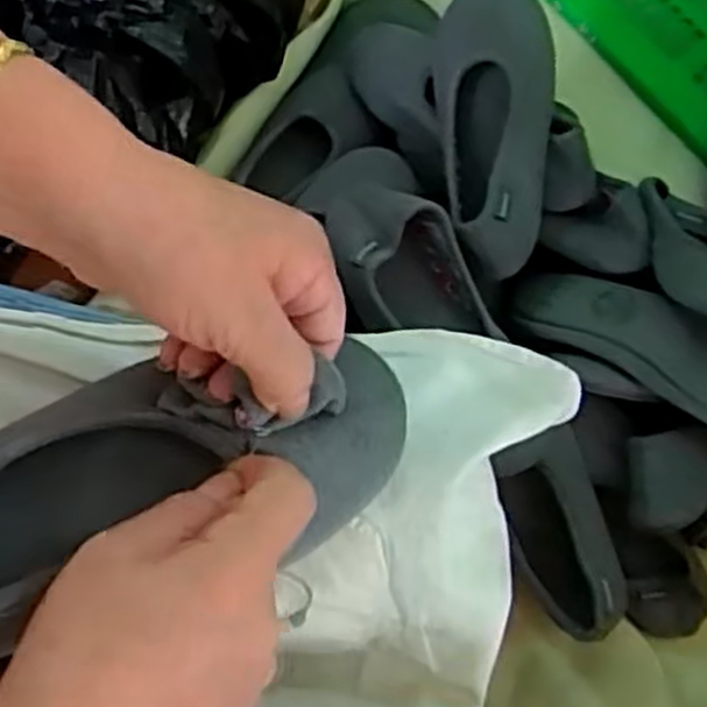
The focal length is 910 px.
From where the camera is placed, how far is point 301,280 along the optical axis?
1.077 feet

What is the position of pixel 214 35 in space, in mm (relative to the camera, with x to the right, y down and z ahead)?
(-112, -258, 740)

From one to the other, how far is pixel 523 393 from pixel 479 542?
7.1cm

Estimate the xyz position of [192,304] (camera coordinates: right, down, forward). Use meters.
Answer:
(-0.053, -0.016, 0.301)

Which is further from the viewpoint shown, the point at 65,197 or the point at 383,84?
the point at 383,84

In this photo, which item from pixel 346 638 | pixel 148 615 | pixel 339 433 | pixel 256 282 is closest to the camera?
pixel 148 615

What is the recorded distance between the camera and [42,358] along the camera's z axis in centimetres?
39.4

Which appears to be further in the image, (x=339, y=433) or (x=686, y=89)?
(x=686, y=89)

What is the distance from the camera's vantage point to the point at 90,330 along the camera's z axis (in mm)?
410

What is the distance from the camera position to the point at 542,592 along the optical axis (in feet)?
2.412

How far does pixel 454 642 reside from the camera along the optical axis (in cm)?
43.1

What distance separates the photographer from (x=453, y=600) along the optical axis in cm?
40.1

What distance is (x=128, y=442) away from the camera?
36.2 centimetres

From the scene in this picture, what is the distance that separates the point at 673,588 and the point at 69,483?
22.61 inches

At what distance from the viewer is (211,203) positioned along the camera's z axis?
0.994 ft

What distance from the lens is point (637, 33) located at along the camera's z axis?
916mm

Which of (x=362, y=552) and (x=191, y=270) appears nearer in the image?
(x=191, y=270)

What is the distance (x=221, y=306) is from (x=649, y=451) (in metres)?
0.498

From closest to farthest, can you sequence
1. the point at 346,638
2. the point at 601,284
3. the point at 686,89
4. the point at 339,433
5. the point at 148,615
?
the point at 148,615
the point at 339,433
the point at 346,638
the point at 601,284
the point at 686,89

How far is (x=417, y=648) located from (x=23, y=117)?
0.295m

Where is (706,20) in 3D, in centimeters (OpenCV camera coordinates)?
(36.2, -34.1, 93.7)

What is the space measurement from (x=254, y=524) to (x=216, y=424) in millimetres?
61

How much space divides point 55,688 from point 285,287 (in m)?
0.150
